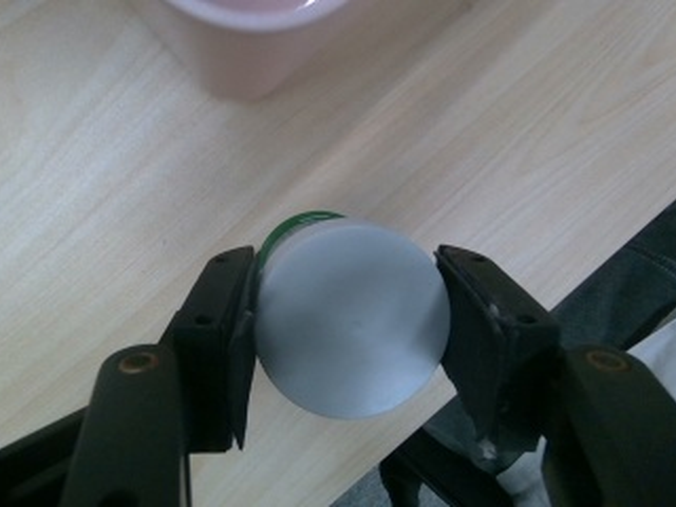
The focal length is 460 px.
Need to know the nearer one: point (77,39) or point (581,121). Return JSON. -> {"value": "point (77,39)"}
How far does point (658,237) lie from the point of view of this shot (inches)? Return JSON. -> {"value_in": 13.9}
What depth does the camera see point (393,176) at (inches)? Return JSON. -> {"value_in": 8.6}
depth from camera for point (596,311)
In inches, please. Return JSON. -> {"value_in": 13.6}
